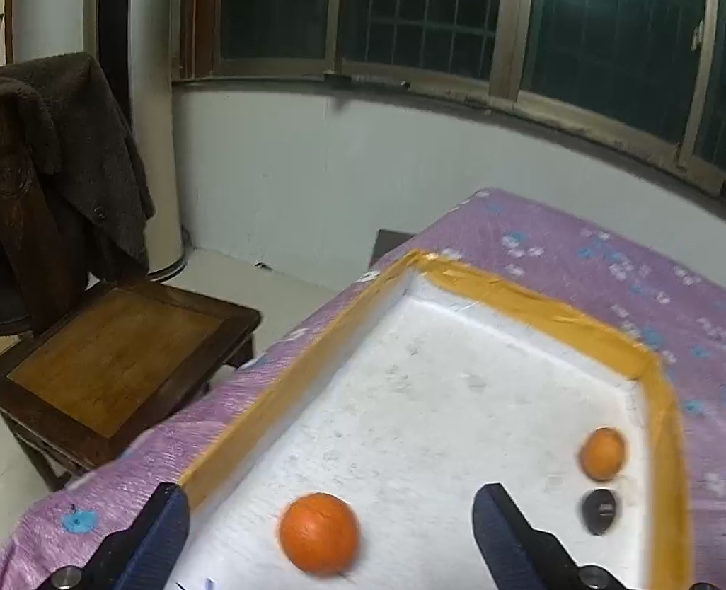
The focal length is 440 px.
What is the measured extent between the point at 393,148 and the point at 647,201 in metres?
0.828

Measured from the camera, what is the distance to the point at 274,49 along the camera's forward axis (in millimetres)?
1555

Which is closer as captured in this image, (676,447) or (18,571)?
(18,571)

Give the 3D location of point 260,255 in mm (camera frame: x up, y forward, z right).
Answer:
(180, 1884, -448)

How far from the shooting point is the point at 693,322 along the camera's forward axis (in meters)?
0.434

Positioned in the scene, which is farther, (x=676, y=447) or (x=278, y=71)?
(x=278, y=71)

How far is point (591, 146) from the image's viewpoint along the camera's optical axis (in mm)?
1116

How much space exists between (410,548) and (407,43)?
5.426 ft

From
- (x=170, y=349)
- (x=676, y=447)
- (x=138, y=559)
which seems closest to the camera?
(x=138, y=559)

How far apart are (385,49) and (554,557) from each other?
171.9 centimetres

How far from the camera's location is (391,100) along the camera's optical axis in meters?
1.337

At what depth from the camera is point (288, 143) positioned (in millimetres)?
1569

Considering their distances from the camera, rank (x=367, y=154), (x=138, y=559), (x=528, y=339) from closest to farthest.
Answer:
(x=138, y=559) < (x=528, y=339) < (x=367, y=154)

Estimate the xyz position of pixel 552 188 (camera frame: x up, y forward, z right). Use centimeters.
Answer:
(34.3, 122.7, 57.7)

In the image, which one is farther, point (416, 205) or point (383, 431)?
point (416, 205)

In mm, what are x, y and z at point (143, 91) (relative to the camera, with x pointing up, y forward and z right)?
(807, 1373, -794)

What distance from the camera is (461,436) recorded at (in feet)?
0.778

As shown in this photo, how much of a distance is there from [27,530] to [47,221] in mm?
693

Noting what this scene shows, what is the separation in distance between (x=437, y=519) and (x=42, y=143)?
80.3cm

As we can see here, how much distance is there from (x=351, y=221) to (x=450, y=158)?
0.450m

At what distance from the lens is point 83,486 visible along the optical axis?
174 mm

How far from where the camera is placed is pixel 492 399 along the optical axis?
0.880 feet

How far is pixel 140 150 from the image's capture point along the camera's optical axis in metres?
1.470
